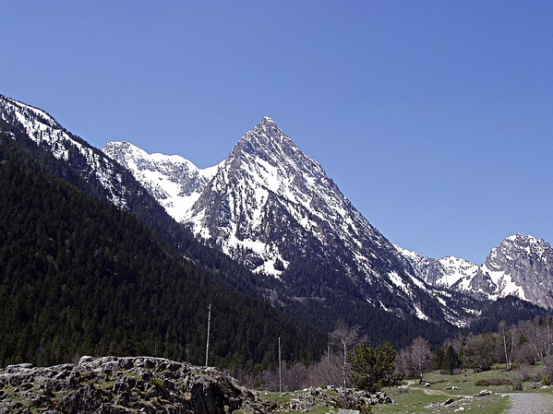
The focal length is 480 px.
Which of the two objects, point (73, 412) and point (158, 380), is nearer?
point (73, 412)

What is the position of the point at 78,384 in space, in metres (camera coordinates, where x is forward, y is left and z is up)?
(25.46, 10.42, -9.35)

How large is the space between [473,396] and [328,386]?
63.2 ft

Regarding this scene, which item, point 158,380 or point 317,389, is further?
point 317,389

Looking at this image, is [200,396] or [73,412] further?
[200,396]

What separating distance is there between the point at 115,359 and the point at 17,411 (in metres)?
9.11

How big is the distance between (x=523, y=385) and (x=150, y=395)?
67455mm

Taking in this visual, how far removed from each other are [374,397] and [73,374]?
46230mm

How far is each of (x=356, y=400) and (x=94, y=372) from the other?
37699mm

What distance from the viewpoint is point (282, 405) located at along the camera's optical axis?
48.3 meters

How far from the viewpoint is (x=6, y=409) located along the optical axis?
2244 cm

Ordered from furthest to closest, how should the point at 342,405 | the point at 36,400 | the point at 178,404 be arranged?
the point at 342,405, the point at 178,404, the point at 36,400

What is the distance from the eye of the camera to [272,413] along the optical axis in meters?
40.0

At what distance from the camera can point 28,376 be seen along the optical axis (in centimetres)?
2518

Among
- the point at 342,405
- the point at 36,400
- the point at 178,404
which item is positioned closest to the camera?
the point at 36,400

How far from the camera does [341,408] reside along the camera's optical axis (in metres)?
51.2

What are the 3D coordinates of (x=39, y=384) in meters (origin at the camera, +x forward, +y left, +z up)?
(24.47, 11.95, -8.93)

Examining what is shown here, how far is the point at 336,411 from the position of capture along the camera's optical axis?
45.2 meters

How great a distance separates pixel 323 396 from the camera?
5500 cm

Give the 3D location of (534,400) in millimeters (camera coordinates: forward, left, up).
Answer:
(44270, -23805, -17901)

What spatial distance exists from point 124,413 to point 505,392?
55.0 m

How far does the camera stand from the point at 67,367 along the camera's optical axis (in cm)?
2731

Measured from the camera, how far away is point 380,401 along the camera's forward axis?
6060 centimetres
